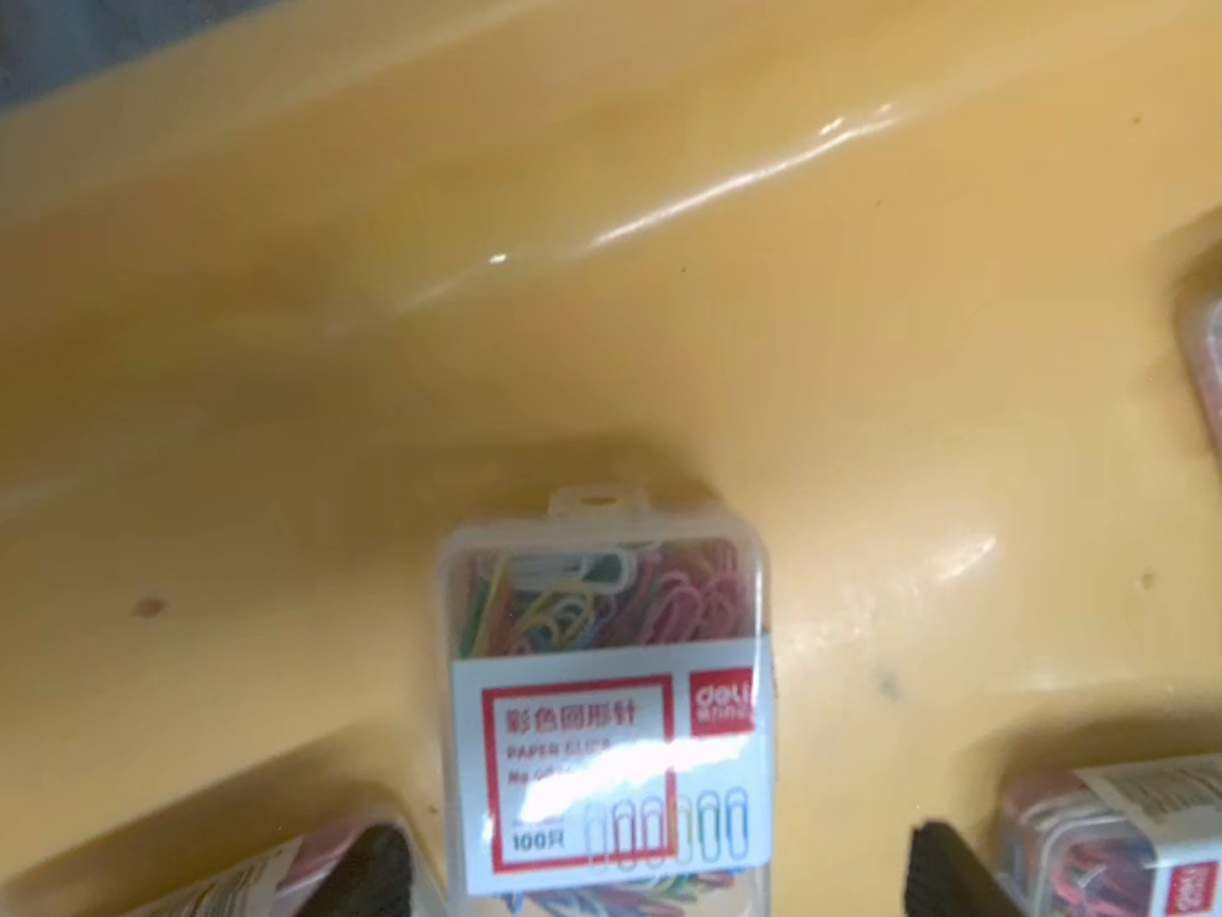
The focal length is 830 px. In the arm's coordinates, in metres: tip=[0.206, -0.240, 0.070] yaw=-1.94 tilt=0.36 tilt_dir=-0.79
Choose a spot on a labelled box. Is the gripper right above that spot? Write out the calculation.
Labelled box: at (609, 642)
Where the gripper would land: (628, 727)
Error right in the image ≈ -0.003 m
Error up in the image ≈ 0.012 m
Image right, in the arm's axes = (cos(yaw), sin(yaw)) = (cos(-1.94), sin(-1.94)) = (-0.361, -0.933)
Image up, in the arm's axes = (-sin(yaw), cos(yaw)) = (0.933, -0.361)
Move = error right * image right + error up * image up = -0.003 * (-0.361, -0.933) + 0.012 * (0.933, -0.361) = (0.012, -0.002) m
New position = tip + move = (0.206, -0.240) + (0.012, -0.002) = (0.218, -0.242) m
Distance to move = sqrt(0.012^2 + (-0.002)^2) = 0.012 m
Lined up (within 0.02 m)? 0.012 < 0.02, so yes
